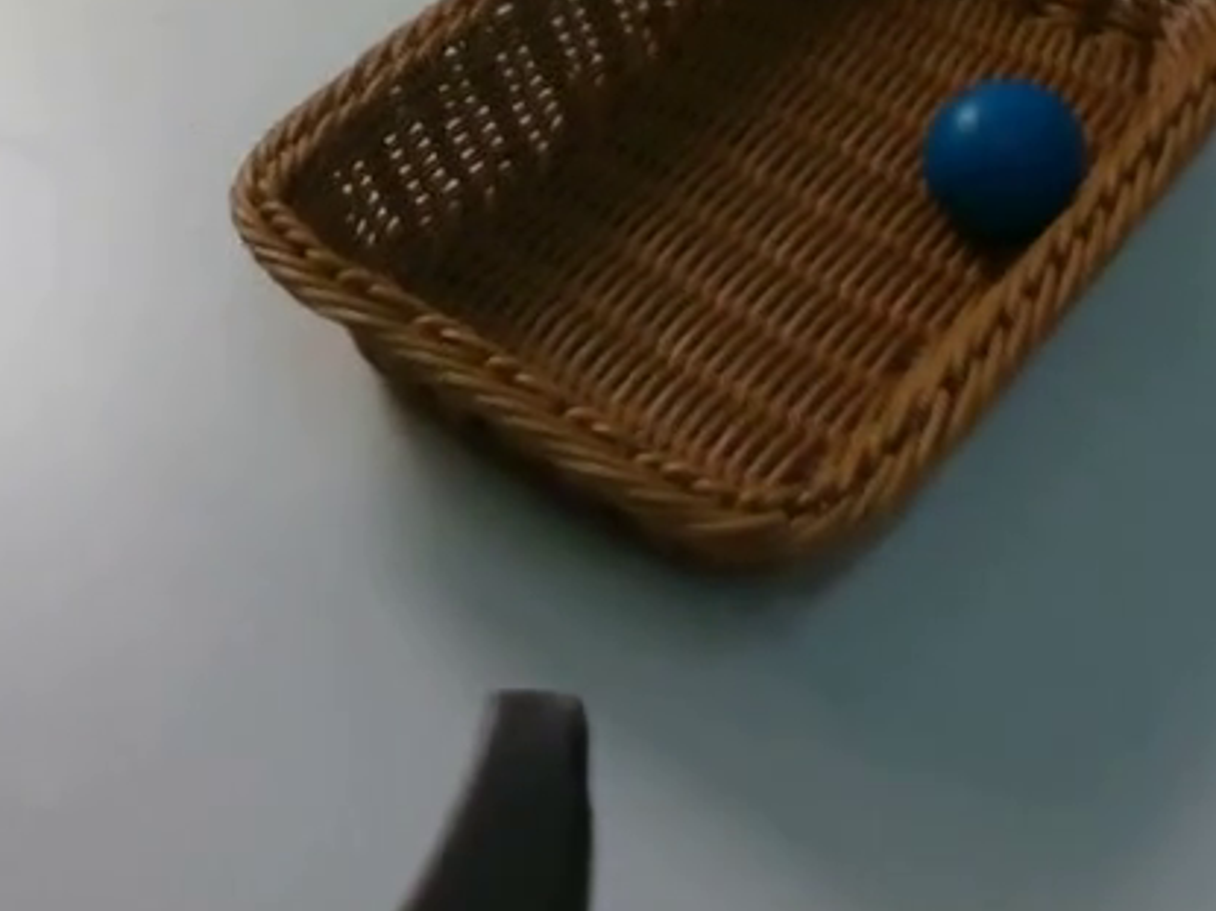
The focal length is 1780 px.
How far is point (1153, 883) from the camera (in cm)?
39.8
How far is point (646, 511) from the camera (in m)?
0.396
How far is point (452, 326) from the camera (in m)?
0.428
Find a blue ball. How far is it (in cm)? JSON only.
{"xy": [1006, 150], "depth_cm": 49.0}
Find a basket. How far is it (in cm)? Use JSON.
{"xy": [610, 209], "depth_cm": 52.9}
